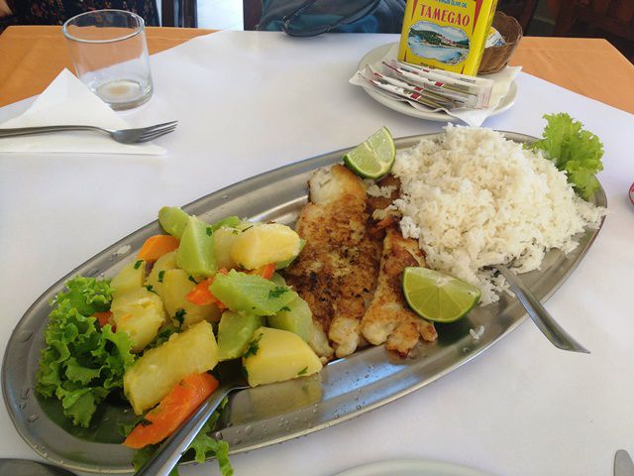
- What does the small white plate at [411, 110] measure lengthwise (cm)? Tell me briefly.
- Looks like 15.9 centimeters.
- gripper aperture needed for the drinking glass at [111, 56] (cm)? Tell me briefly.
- Maybe 7.9 centimeters.
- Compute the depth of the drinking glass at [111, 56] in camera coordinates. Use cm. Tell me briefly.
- It's about 75.7 centimeters away.
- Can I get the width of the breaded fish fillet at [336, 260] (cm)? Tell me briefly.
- Roughly 7.0 centimeters.
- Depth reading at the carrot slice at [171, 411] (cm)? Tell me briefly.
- I'd say 47.3 centimeters.
